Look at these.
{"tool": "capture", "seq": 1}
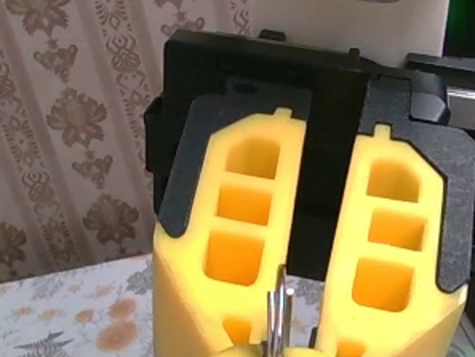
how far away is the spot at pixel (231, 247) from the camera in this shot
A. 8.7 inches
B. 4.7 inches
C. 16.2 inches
B.

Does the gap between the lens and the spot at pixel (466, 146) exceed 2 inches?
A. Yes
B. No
A.

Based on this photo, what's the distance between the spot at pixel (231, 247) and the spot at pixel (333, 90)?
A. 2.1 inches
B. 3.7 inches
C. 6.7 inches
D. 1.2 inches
A.

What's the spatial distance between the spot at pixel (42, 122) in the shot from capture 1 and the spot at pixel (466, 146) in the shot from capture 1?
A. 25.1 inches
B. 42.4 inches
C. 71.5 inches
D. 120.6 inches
A.

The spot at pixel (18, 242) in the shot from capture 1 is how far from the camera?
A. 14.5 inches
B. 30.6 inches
B.

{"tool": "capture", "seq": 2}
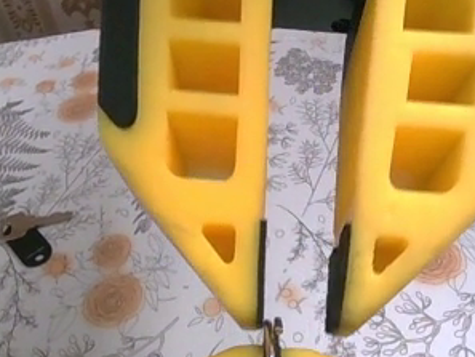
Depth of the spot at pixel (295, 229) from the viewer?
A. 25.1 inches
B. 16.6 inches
B.

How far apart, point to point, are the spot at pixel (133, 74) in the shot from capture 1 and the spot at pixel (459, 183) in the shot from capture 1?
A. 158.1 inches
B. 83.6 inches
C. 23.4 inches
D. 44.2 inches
C.

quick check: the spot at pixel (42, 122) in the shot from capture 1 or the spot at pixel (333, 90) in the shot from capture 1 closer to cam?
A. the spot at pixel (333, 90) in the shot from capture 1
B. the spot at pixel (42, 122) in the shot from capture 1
A.

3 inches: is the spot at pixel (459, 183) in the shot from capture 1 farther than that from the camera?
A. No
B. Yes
B.

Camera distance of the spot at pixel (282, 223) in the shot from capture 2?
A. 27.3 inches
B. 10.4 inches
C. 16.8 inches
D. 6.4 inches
C.

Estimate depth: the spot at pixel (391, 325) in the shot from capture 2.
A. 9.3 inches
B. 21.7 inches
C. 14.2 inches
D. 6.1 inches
C.

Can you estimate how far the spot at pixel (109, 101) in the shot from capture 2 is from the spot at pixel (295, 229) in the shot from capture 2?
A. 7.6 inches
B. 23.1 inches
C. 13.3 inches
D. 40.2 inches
C.

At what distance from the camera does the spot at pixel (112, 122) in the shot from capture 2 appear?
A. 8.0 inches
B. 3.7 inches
B.

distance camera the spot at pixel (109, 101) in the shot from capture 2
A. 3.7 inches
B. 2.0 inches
A.

